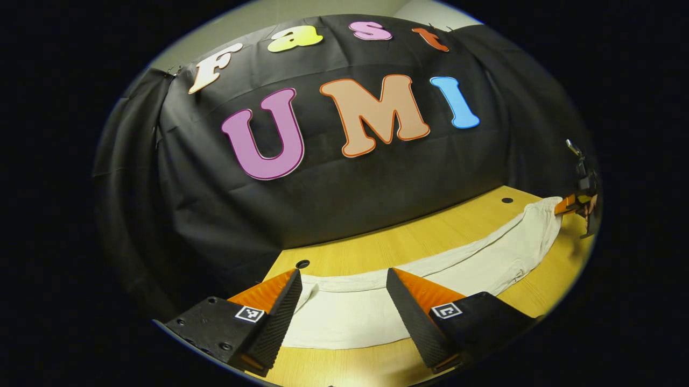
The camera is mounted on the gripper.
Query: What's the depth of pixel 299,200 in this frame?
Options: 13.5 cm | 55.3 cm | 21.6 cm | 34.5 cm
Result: 55.3 cm
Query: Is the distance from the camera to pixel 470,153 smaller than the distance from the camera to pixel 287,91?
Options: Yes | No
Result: No
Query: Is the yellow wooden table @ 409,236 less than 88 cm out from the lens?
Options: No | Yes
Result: Yes
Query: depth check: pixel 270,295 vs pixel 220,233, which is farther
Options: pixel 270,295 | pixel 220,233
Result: pixel 220,233
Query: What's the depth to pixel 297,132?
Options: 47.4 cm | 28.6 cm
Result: 47.4 cm
